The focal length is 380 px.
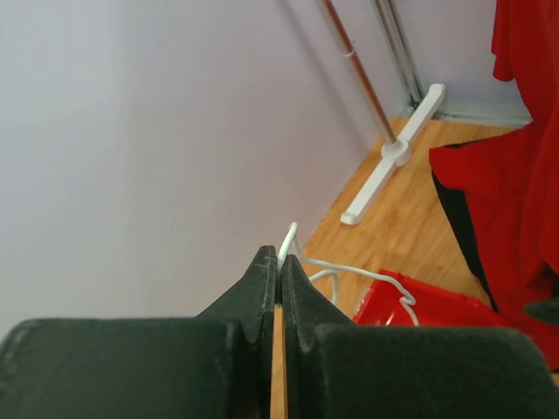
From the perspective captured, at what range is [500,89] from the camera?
723 mm

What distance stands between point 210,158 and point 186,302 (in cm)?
23.7

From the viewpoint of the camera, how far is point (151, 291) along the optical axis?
0.57m

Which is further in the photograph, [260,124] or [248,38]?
[260,124]

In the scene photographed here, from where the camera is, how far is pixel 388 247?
0.66 meters

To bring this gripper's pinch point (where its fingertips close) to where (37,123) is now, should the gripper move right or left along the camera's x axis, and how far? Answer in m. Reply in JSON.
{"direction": "left", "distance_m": 0.271}

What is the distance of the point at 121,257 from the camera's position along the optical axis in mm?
525

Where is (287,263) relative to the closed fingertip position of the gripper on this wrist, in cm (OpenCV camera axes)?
(0.3, -0.2, -2.1)

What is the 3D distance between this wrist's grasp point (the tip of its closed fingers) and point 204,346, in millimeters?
116

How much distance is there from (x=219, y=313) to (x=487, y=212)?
603 millimetres

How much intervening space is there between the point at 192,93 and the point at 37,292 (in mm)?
328

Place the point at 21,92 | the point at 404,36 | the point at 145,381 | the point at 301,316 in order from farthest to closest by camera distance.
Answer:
the point at 404,36, the point at 21,92, the point at 301,316, the point at 145,381

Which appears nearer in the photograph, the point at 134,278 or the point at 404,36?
the point at 134,278

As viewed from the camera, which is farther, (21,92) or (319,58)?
(319,58)

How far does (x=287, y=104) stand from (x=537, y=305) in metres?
0.48

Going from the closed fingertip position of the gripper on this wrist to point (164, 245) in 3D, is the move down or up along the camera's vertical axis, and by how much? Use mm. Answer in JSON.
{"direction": "down", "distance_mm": 34}

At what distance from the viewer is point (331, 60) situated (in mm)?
686

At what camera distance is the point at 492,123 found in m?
0.72

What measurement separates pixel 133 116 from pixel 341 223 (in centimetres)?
42.9

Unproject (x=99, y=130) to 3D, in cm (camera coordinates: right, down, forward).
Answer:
(-22.2, -9.7, 46.5)

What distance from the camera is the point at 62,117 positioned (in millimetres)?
436

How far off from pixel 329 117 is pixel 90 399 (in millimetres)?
726

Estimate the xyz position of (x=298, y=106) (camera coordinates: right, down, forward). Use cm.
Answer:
(3.3, -18.0, 66.4)

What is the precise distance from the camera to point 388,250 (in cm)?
65.5

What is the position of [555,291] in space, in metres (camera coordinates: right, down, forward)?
(0.304, 0.091, 0.407)

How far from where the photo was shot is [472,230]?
1.923 feet

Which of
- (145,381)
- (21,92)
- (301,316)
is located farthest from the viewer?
(21,92)
